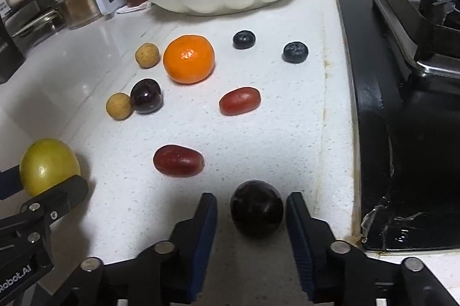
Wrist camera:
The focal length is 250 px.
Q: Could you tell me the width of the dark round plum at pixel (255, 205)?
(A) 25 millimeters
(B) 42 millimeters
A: (A) 25 millimeters
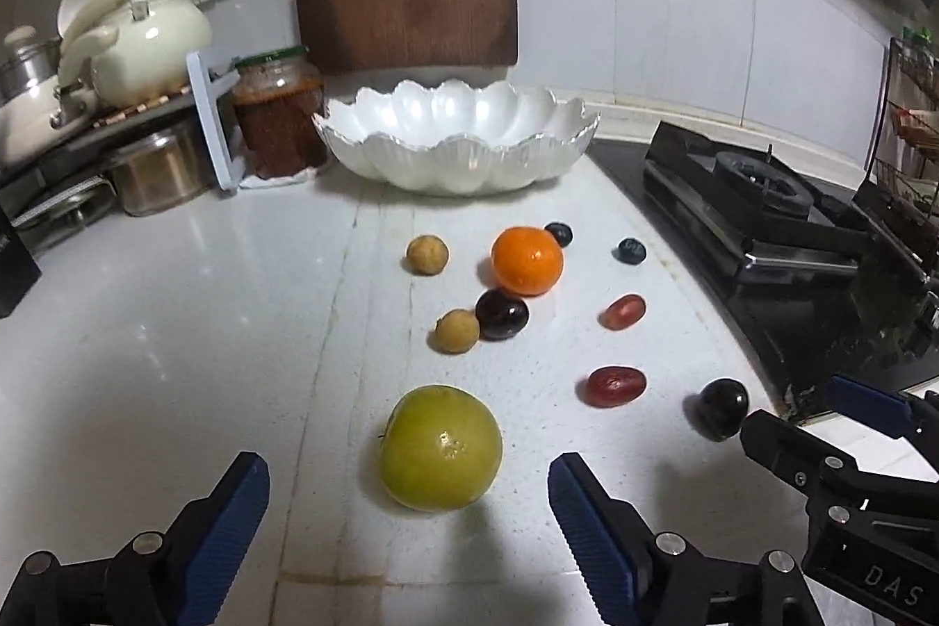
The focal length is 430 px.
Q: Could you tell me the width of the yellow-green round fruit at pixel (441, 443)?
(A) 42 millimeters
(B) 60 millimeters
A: (A) 42 millimeters
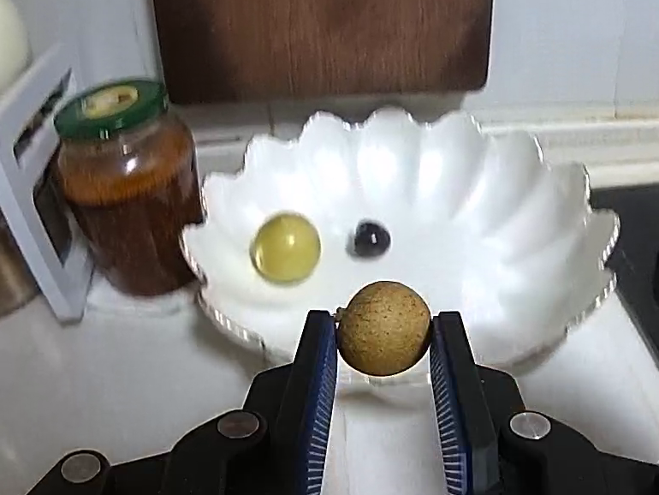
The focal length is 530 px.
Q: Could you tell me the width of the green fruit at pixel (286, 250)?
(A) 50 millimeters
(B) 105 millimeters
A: (A) 50 millimeters
